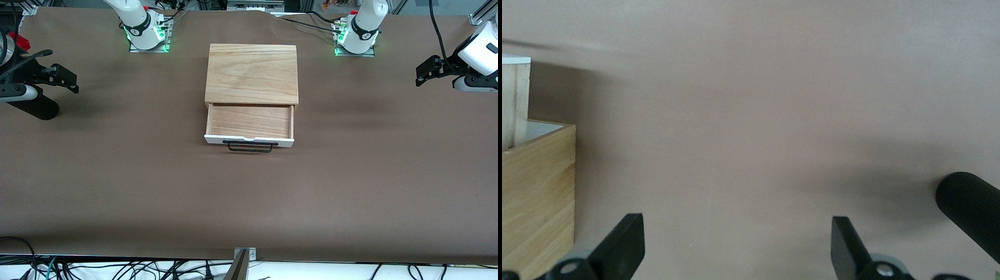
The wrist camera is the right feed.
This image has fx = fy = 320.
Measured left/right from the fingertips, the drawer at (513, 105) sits 0.338 m to the left.
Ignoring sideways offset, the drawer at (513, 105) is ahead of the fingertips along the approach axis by 0.291 m.
